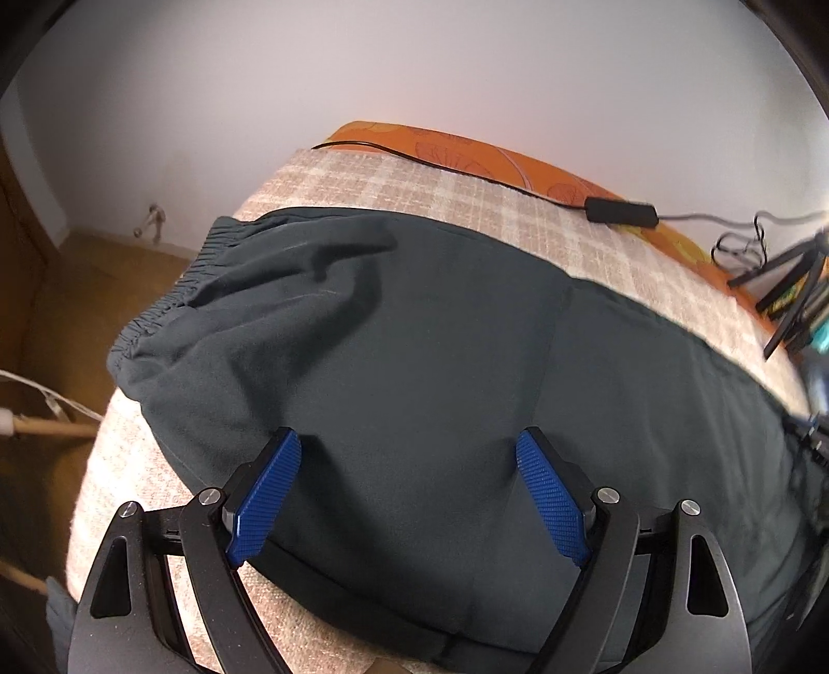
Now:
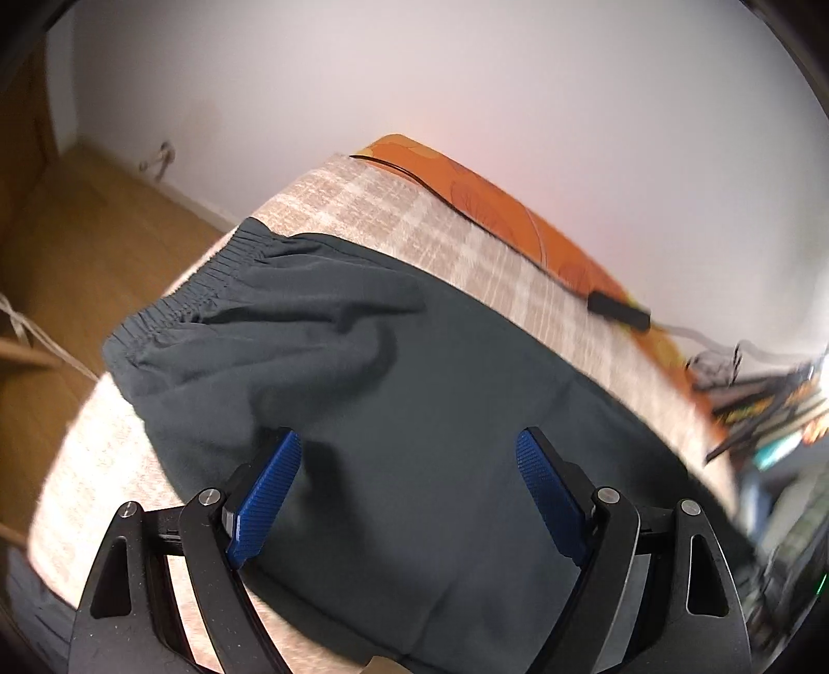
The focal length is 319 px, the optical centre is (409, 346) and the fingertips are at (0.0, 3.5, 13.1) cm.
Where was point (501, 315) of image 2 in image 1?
[490, 237]
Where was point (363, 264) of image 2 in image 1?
[329, 219]
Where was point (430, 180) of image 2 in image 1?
[392, 145]
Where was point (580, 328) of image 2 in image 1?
[584, 237]
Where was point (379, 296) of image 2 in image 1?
[346, 241]
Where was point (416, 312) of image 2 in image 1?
[390, 247]
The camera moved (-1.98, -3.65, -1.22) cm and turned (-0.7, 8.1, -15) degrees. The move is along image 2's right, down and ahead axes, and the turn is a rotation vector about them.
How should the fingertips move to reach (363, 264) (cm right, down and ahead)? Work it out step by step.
Match in image 1: (329, 219)
Lens distortion: too large to triangulate
Estimated depth ~ 15.7 cm
Right of the camera = (x - centre x) * depth / focal length = (363 - 409) * 15.7 / 319 = -2.3 cm
Down from the camera = (y - centre y) * depth / focal length = (264 - 346) * 15.7 / 319 = -4.0 cm
Offset = (right, down, depth) - fingertips = (-2.3, -4.0, 15.7) - (0.0, 3.5, 13.1) = (-2.3, -7.5, 2.6) cm
Between the fingers? no
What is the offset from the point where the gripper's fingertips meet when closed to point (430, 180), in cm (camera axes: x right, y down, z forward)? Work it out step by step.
Match in image 1: (392, 145)
Lens distortion: too large to triangulate
Estimated depth ~ 24.7 cm
Right of the camera ~ 1.8 cm
Down from the camera ~ -14.2 cm
Offset = (right, down, depth) - fingertips = (1.8, -14.2, 24.7) - (0.0, 3.5, 13.1) = (1.8, -17.7, 11.6) cm
Between the fingers? no
